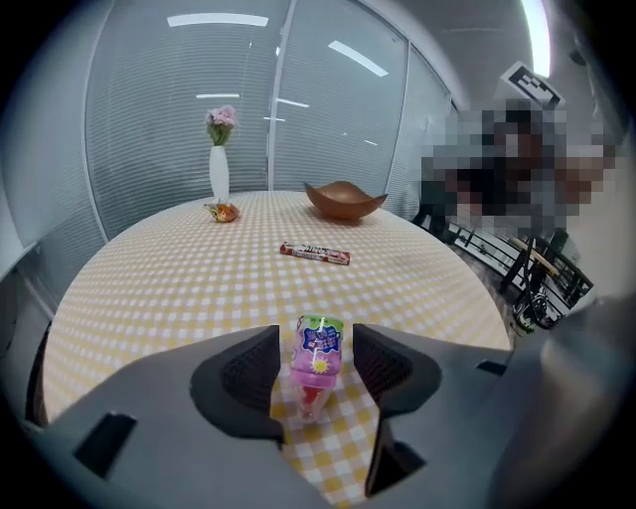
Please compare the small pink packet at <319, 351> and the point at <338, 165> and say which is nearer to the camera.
The small pink packet at <319, 351> is closer to the camera.
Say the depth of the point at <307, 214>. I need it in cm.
Approximately 44.3 cm.
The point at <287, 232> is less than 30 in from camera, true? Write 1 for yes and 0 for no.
1
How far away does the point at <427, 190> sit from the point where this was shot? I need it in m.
About 1.303 m from the camera.
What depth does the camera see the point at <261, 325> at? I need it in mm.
The depth is 136 mm.
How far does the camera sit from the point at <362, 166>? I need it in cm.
Roughly 105.3 cm from the viewpoint.
